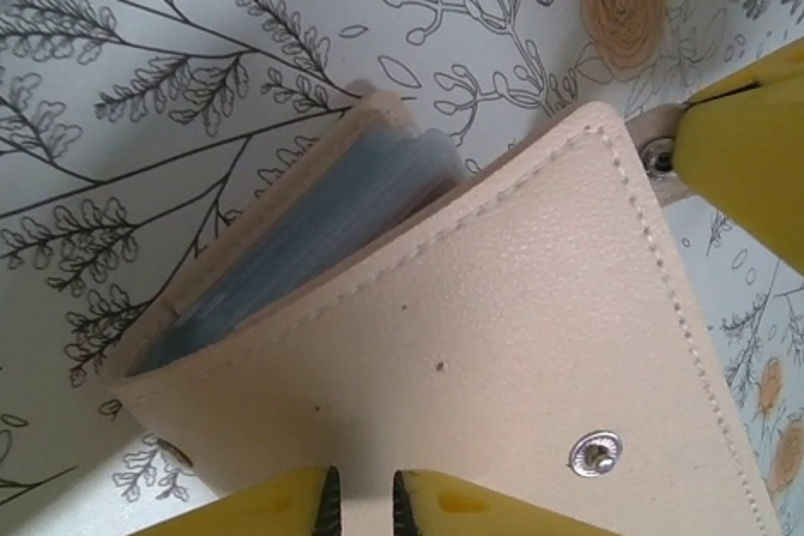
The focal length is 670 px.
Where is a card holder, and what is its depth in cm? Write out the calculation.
Pixel: (522, 321)
Endpoints: (197, 473), (686, 287)
Size in pixels = √((686 - 197)² + (473 - 287)²) = 523 px
Physical size ≈ 7.7 cm
Depth = focal length × physical size / size in pixels = 670 × 7.7 / 523 = 9.9 cm
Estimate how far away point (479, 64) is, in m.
0.146
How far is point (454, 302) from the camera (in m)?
0.089
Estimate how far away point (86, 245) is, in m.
0.101
